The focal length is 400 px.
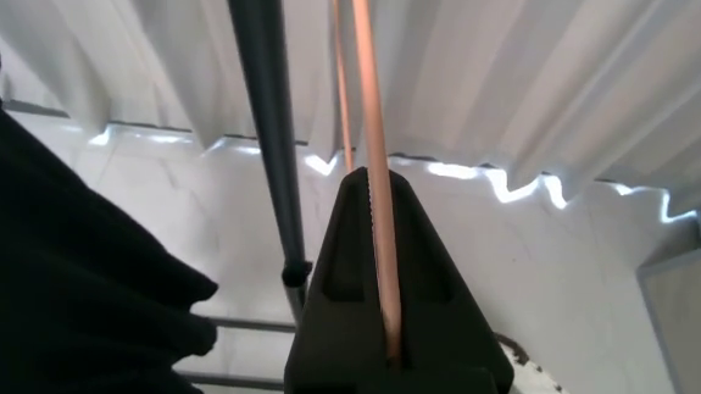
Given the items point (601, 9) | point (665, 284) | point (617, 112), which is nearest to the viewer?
point (601, 9)

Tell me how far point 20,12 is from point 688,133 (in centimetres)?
180.9

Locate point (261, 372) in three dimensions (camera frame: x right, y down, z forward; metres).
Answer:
(-0.232, 0.457, 1.015)

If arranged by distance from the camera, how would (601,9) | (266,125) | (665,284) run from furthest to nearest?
1. (665,284)
2. (601,9)
3. (266,125)

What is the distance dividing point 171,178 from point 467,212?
965 mm

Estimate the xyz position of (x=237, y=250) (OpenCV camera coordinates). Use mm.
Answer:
(-339, 160, 1162)

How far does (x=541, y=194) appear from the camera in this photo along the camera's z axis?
131.5 centimetres

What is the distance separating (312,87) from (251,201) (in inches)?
16.25

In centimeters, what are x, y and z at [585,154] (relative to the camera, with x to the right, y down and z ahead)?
(68.7, -12.5, 115.6)

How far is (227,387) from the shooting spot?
99.4 centimetres

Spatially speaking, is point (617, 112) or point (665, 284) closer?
point (617, 112)

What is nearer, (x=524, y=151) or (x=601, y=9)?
(x=601, y=9)

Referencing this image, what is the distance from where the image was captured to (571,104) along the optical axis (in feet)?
3.171

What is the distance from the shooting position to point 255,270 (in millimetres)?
1138

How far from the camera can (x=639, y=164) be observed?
4.065 feet

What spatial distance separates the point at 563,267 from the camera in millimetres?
1210

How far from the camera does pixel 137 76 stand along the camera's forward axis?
3.859 ft

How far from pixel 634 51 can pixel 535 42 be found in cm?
19.4

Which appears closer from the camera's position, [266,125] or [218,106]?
[266,125]

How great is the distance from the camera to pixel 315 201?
125.1cm

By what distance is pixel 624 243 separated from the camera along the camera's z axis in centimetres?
126.7

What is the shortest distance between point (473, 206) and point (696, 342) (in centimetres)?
65.6

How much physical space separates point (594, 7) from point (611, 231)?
0.797 meters
